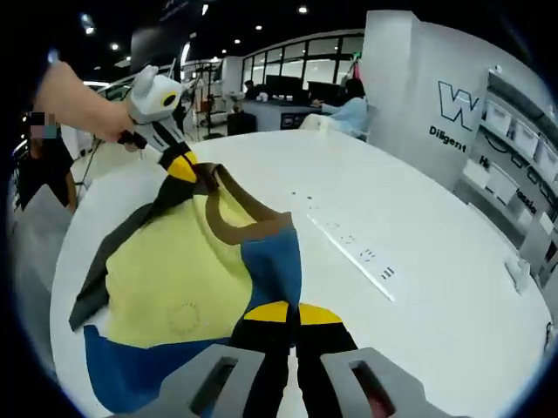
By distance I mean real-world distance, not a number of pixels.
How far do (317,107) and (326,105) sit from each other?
0.442 feet

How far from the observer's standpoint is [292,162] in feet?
1.631

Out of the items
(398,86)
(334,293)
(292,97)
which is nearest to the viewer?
(334,293)

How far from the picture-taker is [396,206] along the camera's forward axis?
379 millimetres

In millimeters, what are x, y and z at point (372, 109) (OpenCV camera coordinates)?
(976, -1280, 1741)

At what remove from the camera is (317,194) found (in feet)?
1.239

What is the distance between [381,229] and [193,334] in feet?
1.085

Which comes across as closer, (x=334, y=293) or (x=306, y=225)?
(x=334, y=293)

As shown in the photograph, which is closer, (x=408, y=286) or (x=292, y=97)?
(x=408, y=286)

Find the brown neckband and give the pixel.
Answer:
(240, 213)

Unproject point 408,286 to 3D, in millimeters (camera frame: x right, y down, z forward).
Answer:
(174, 100, 218)

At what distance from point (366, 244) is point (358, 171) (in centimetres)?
30.0

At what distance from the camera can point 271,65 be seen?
4.035 m

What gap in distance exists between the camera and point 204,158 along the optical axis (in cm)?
48.2

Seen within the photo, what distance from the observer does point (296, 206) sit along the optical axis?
13.29 inches

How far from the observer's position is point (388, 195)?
41.5 cm

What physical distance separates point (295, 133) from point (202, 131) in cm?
367.4

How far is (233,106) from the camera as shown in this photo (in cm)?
407.5
